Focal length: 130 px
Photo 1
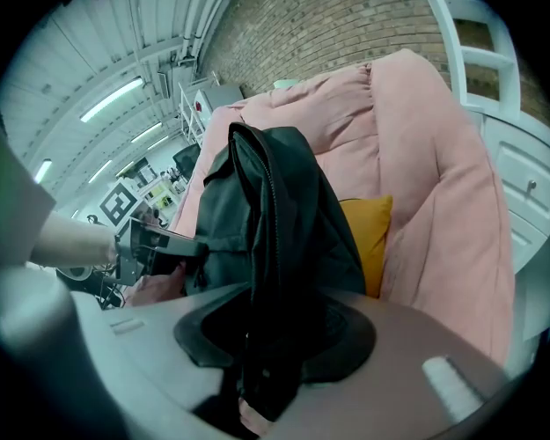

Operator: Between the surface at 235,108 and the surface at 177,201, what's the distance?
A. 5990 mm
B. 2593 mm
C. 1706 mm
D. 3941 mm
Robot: B.
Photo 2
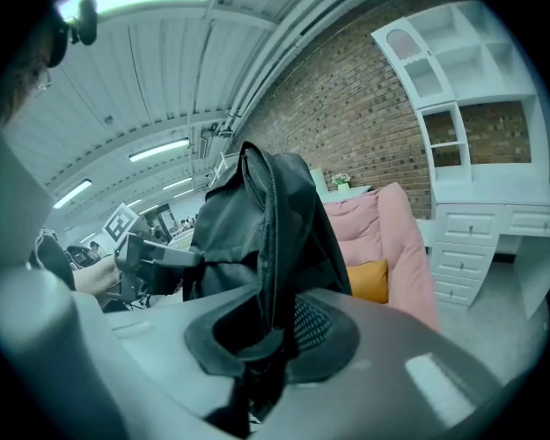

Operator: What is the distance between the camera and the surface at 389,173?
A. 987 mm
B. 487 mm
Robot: A.
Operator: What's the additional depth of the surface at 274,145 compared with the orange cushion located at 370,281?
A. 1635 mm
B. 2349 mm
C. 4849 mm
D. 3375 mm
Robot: A.
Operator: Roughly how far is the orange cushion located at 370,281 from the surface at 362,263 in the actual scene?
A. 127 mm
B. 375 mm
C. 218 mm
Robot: A.
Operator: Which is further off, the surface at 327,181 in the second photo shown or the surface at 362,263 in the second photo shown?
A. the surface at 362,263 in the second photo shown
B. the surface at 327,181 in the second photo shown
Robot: B.
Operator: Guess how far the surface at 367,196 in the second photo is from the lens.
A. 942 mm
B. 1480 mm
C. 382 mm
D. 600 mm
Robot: D.
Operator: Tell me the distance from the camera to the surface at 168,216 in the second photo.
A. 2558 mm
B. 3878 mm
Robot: B.
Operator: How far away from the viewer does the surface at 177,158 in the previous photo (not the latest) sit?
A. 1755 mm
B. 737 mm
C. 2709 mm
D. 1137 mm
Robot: A.
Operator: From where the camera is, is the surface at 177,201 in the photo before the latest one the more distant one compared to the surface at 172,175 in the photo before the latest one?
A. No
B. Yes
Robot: A.
